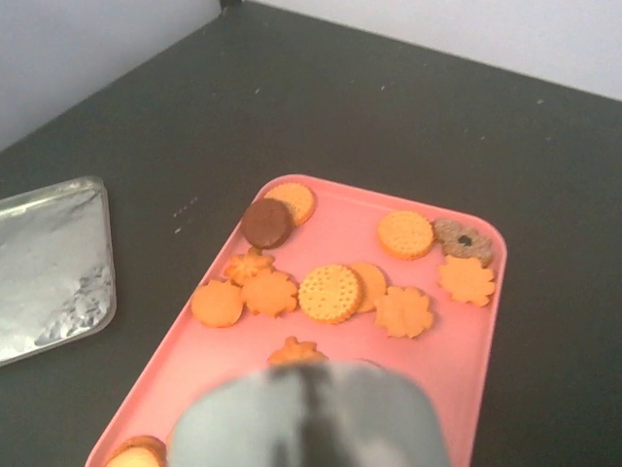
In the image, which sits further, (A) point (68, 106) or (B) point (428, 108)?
(A) point (68, 106)

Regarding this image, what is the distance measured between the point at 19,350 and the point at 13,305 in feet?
0.15

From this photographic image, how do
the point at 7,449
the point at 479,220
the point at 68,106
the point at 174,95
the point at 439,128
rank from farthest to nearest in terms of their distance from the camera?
1. the point at 68,106
2. the point at 174,95
3. the point at 439,128
4. the point at 479,220
5. the point at 7,449

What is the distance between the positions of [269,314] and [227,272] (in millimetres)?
57

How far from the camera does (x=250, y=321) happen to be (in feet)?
1.07

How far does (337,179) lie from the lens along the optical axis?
0.42 meters

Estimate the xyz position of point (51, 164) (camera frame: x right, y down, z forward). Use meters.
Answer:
(-0.295, -0.078, 0.469)

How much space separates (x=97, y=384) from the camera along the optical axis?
0.31 metres

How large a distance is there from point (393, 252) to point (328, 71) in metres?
0.30

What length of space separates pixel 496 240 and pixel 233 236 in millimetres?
220

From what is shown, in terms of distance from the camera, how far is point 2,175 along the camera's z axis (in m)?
0.47

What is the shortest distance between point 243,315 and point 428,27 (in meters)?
0.47

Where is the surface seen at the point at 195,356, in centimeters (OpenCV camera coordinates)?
(-8.6, 9.2, 31.1)

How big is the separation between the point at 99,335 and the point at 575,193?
42.9 centimetres

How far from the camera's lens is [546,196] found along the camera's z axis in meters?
0.38

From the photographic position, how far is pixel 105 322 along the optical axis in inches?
13.05

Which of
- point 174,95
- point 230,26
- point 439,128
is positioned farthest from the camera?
point 230,26

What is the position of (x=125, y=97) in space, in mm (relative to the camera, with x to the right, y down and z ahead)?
(-242, -178, 543)

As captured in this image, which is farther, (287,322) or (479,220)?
(479,220)

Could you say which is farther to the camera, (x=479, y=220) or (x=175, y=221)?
(x=175, y=221)

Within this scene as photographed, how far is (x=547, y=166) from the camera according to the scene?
40.7 centimetres

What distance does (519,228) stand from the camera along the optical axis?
0.36m

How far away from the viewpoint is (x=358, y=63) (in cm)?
54.9
